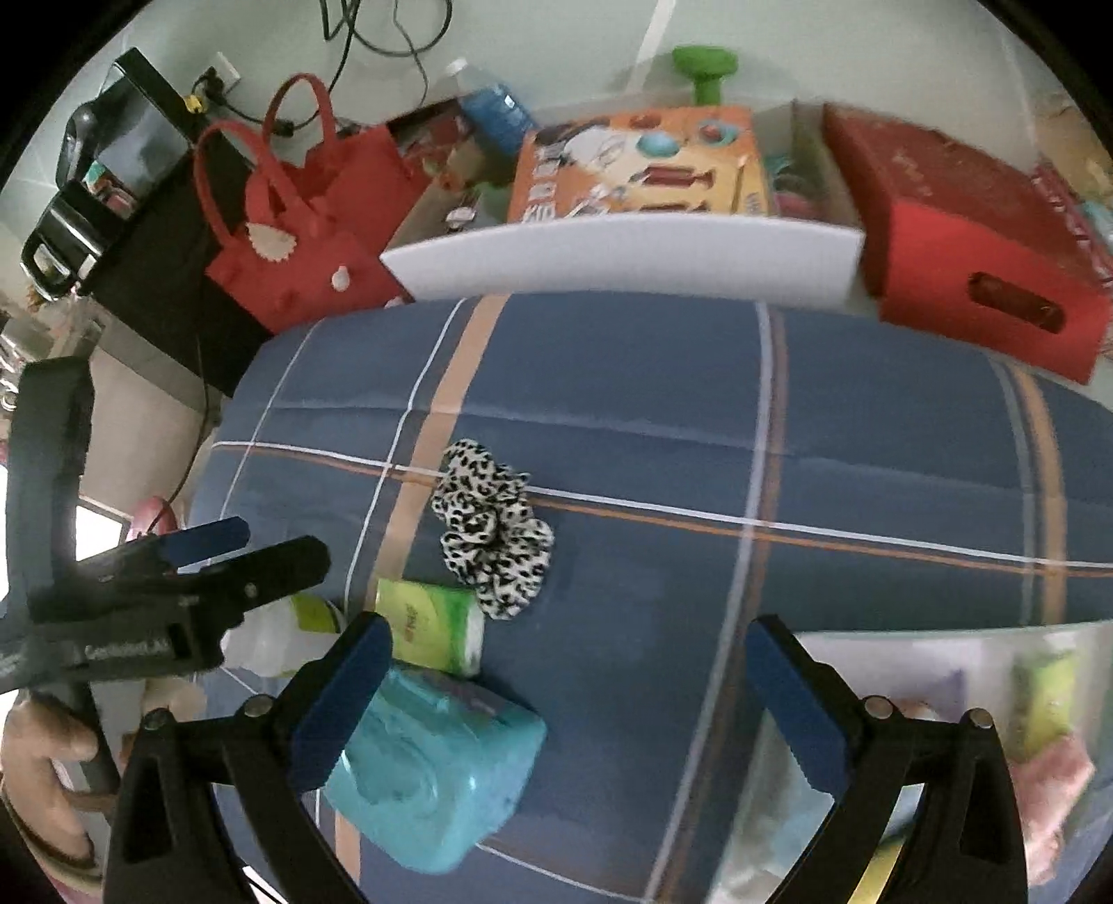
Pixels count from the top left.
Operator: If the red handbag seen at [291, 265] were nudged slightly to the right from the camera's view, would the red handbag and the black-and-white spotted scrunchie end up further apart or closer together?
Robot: Closer together.
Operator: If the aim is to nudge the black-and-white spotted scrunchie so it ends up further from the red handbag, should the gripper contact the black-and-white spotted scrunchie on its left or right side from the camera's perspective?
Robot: Left.
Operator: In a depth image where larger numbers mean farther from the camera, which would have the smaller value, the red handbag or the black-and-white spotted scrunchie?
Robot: The black-and-white spotted scrunchie.
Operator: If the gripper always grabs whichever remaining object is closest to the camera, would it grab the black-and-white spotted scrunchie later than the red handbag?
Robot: No.
